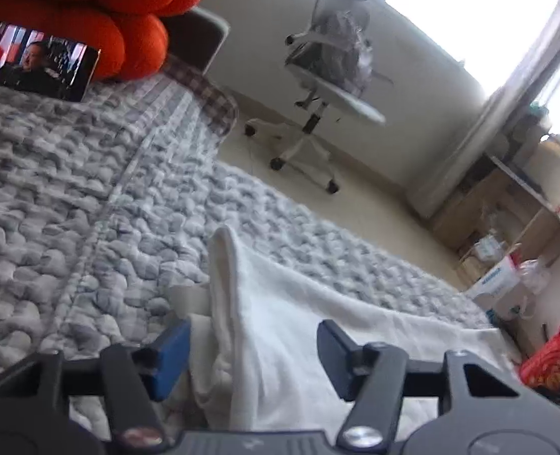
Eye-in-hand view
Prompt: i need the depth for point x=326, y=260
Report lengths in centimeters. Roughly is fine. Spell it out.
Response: Thirty-nine centimetres.

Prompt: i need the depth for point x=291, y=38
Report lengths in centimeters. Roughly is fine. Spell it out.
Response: One hundred sixty-four centimetres.

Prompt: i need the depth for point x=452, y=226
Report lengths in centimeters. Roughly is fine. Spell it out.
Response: Two hundred forty-five centimetres.

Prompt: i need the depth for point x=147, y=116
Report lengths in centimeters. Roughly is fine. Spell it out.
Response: Forty-seven centimetres.

